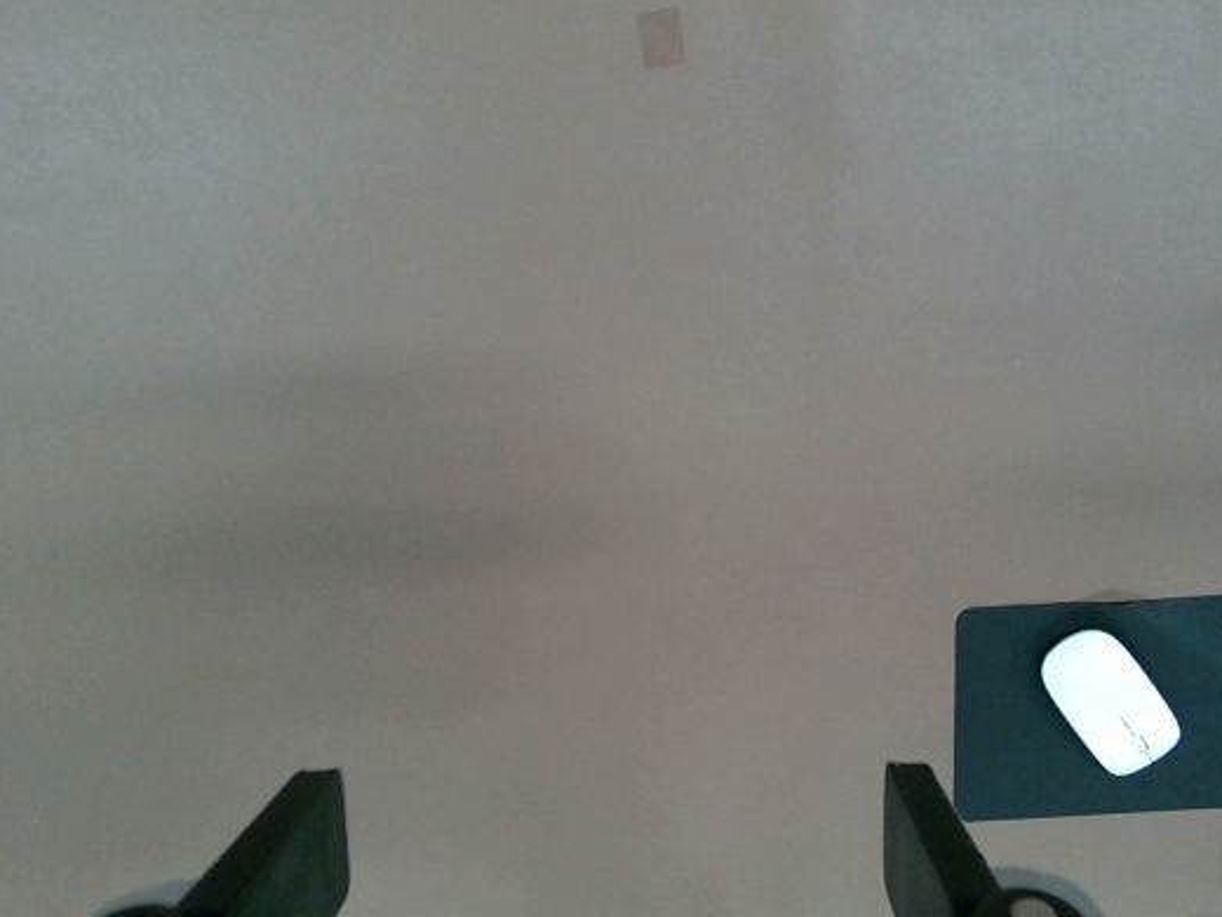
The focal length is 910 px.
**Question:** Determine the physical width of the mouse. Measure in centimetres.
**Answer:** 5.9cm

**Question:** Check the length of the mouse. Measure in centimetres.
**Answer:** 9.4cm

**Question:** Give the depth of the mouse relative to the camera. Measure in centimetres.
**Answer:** 58.5cm

